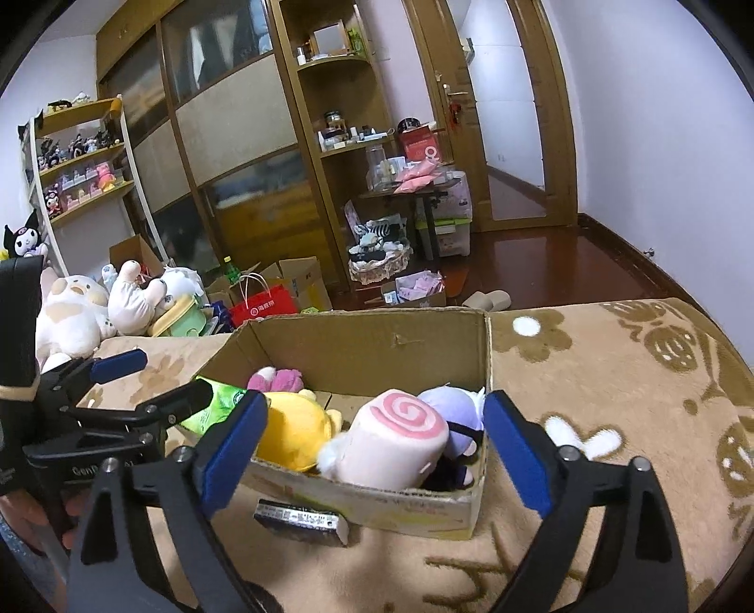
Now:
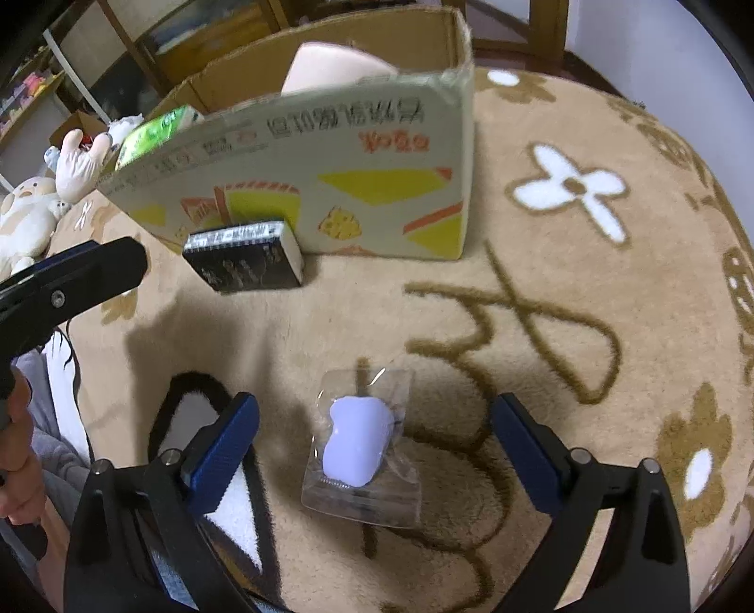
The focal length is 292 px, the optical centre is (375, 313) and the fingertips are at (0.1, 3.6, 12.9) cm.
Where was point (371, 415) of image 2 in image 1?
out of view
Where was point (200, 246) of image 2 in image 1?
[269, 516]
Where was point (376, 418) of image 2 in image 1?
out of view
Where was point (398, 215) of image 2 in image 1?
[425, 527]
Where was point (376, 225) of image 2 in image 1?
[408, 527]
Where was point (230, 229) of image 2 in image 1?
[295, 509]
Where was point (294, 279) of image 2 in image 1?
[341, 543]
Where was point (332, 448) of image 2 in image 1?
out of view
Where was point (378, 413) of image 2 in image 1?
out of view
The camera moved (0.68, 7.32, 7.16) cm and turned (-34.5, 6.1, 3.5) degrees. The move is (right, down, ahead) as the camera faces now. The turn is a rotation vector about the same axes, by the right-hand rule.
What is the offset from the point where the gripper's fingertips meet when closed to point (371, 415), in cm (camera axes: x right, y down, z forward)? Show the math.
In image 1: out of view, so can't triangulate
Estimated depth ≈ 12.4 cm
Right of the camera ≈ -0.2 cm
Down from the camera ≈ 4.6 cm
From the fingertips = (right, down, depth) - fingertips = (-0.2, 4.6, 12.4) - (0.1, 3.6, 12.9) = (-0.3, 1.0, -0.5) cm
If I closed now, would that point be between the fingertips? yes
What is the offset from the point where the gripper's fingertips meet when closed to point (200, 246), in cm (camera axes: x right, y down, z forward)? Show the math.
In image 1: (269, 516)
Lens distortion: too large to triangulate
Estimated depth ≈ 13.8 cm
Right of the camera ≈ -9.8 cm
Down from the camera ≈ -3.7 cm
From the fingertips = (right, down, depth) - fingertips = (-9.8, -3.7, 13.8) - (0.1, 3.6, 12.9) = (-9.9, -7.3, 0.9) cm
If I closed now, would that point be between the fingertips? no
